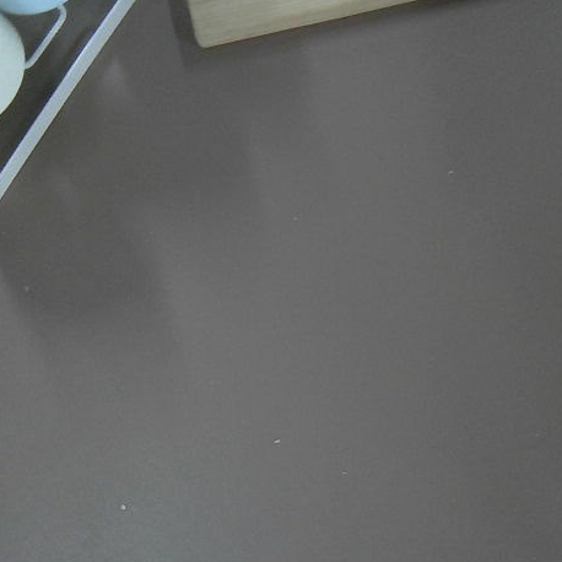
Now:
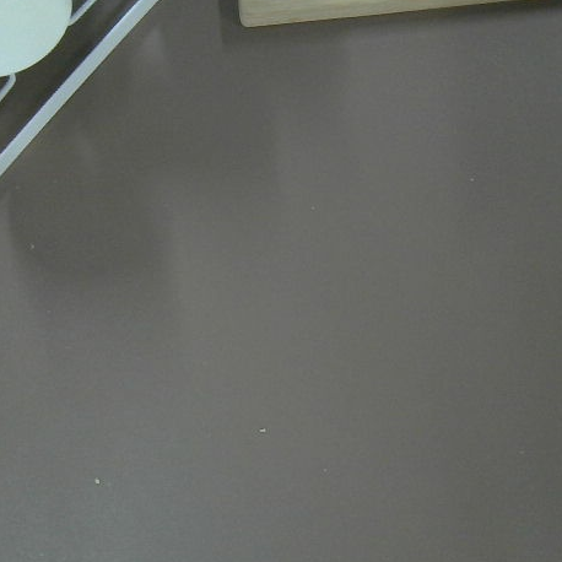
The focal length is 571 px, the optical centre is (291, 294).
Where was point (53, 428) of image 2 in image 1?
[71, 461]
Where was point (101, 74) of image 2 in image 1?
[68, 110]
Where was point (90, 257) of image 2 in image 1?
[83, 291]
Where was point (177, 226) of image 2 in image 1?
[163, 250]
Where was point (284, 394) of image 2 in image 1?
[289, 400]
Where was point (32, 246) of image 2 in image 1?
[26, 288]
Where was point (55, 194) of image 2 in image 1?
[41, 235]
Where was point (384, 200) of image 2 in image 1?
[363, 198]
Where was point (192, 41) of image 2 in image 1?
[152, 65]
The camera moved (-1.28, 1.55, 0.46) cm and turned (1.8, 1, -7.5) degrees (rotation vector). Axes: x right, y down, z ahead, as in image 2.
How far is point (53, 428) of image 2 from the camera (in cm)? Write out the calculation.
In image 1: (71, 461)
Lens distortion: small
Corrected for the turn = (71, 461) rotated by (-1.8, -1, 7.5) degrees = (36, 450)
Disparity in y = 450 - 428 = 22 px
Pixels from centre = 450 - 294 = 156 px
Depth = (focal length * move down - pixels from centre * move ahead) / disparity = (571 * 1.55 - 156 * 0.46) / 22 = (885.05 - 71.76) / 22 = 813.29 / 22 = 37.0 cm
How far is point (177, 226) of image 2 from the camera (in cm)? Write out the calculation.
In image 1: (163, 250)
Lens distortion: small
Corrected for the turn = (163, 250) rotated by (-1.8, -1, 7.5) degrees = (159, 251)
Disparity in y = 251 - 226 = 25 px
Pixels from centre = 251 - 294 = -43 px
Depth = (focal length * move down - pixels from centre * move ahead) / disparity = (571 * 1.55 - (-43) * 0.46) / 25 = (885.05 - (-19.78)) / 25 = 904.83 / 25 = 36.2 cm
